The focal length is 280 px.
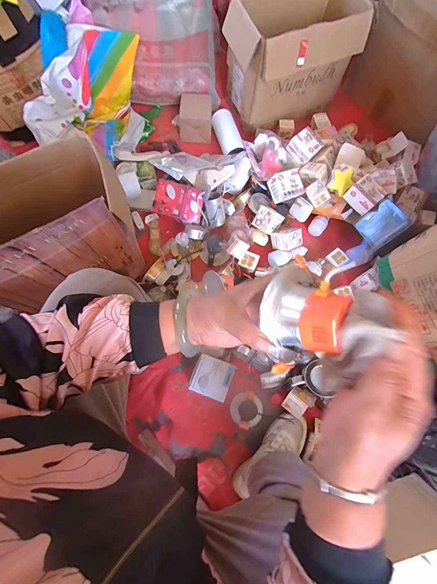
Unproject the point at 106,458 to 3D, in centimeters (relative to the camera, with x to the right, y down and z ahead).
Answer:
(-10.6, 15.7, 26.6)

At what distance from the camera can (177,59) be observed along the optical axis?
936mm

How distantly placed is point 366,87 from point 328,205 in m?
0.59

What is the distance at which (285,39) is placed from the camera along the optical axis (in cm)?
77.9

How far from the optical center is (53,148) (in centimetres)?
59.9

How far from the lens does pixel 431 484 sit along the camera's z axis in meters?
0.58

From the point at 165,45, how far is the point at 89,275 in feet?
3.15

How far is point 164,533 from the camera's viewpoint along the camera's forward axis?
0.774ft

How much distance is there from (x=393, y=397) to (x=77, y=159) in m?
0.75

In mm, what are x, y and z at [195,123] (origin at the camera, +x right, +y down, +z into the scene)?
(-78, -581, 978)

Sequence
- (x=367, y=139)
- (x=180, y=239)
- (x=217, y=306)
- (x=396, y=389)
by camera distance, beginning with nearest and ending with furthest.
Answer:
(x=396, y=389)
(x=217, y=306)
(x=180, y=239)
(x=367, y=139)

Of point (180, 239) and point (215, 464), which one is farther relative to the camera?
point (180, 239)

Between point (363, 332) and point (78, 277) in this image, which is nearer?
point (363, 332)

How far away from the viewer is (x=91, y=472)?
0.24 meters

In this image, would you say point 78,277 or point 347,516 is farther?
point 78,277

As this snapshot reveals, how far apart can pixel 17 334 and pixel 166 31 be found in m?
1.12

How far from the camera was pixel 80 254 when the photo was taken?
1.910 feet

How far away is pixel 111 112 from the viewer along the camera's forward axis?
1046 mm

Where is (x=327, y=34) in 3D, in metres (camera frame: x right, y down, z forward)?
(0.315, -0.742, 0.816)

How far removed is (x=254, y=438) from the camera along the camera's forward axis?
29.94 inches

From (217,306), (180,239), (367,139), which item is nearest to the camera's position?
(217,306)

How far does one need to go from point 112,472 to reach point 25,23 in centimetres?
113.1

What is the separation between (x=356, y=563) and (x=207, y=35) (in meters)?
1.29
